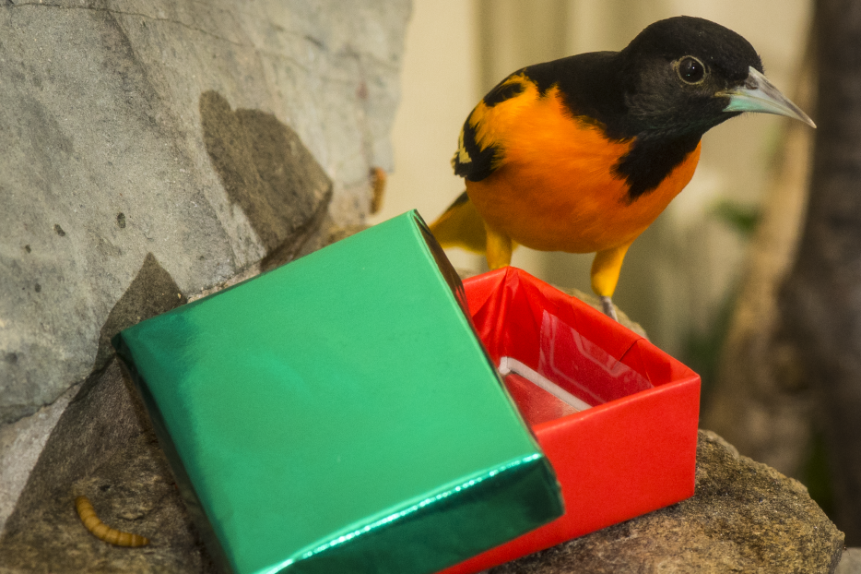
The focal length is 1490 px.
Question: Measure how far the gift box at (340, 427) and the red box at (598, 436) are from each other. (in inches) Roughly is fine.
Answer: 2 inches

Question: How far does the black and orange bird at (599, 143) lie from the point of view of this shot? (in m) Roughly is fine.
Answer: 0.33 meters

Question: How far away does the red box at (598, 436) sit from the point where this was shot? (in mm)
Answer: 296 millimeters

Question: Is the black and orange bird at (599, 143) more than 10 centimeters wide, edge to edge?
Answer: no

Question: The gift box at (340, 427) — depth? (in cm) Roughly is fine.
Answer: 28 centimeters

